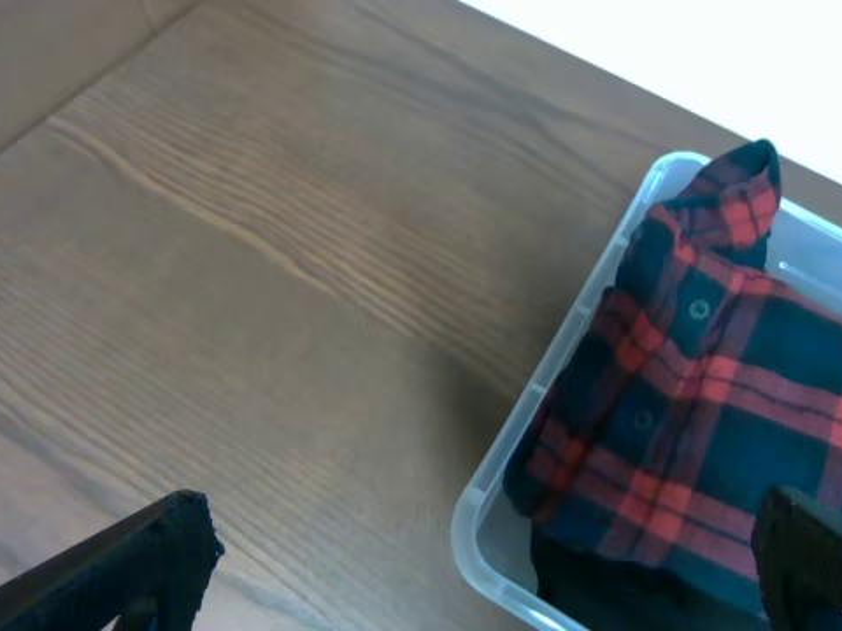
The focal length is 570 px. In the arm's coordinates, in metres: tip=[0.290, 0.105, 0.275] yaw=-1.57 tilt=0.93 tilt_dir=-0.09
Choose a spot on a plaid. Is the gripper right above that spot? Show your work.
Plaid: pixel (730, 395)
Going straight down, the gripper lands at: (405, 581)
Offset right in the picture ≈ 0.157 m
Offset up in the picture ≈ 0.086 m
Picture right, in the arm's axes = (cos(yaw), sin(yaw)) = (cos(-1.57), sin(-1.57)) = (0.001, -1.000)
Picture up, in the arm's axes = (-sin(yaw), cos(yaw)) = (1.000, 0.001)
Move = offset right × picture right + offset up × picture up = 0.157 × (0.001, -1.000) + 0.086 × (1.000, 0.001) = (0.086, -0.157) m
New position = tip + move = (0.290, 0.105) + (0.086, -0.157) = (0.376, -0.052) m
Distance to move = √(0.086² + (-0.157)²) = 0.179 m
Lined up (within 0.02 m)? 0.179 ≥ 0.02, so no
